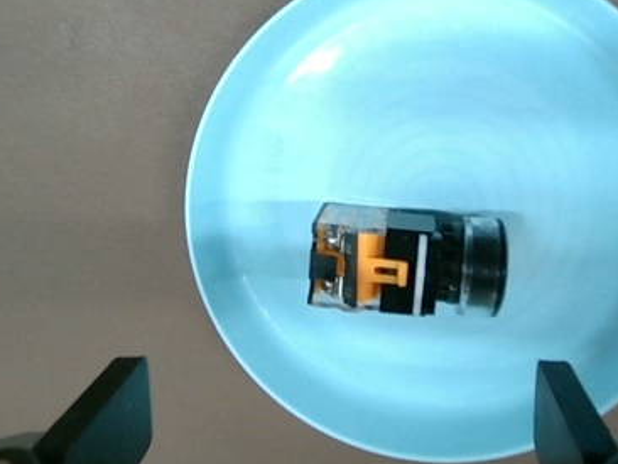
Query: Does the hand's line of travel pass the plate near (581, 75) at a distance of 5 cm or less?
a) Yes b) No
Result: b
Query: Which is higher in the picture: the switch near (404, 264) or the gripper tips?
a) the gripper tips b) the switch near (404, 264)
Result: b
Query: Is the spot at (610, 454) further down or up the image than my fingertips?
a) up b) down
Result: b
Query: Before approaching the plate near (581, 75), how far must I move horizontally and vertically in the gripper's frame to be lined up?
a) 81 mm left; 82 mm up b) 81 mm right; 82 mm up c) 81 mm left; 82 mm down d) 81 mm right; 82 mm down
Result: b
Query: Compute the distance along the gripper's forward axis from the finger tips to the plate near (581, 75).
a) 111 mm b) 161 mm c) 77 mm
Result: c
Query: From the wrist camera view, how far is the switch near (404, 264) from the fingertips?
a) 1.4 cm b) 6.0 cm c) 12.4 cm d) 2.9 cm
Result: b
